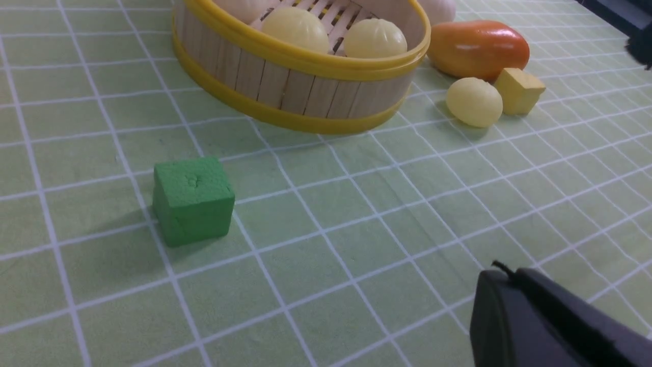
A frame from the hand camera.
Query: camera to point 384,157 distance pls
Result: Roughly 368mm
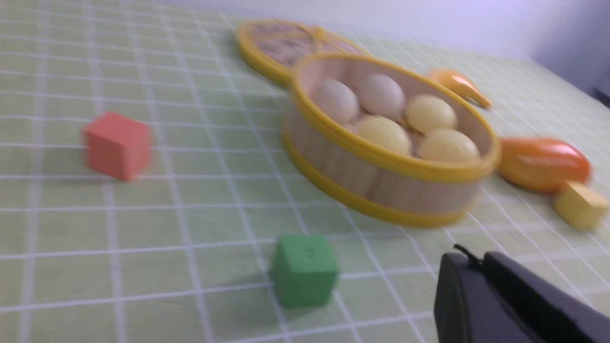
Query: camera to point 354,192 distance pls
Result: Roughly 386mm
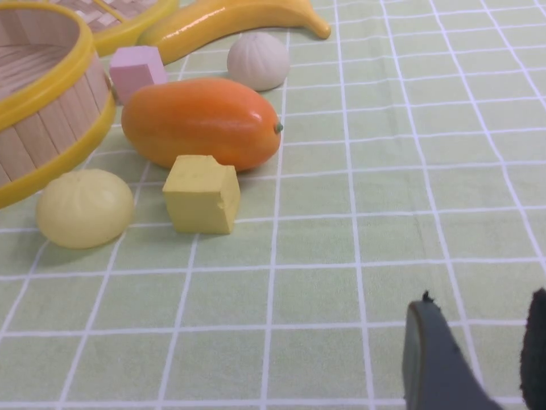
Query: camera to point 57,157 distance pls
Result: Roughly 370mm
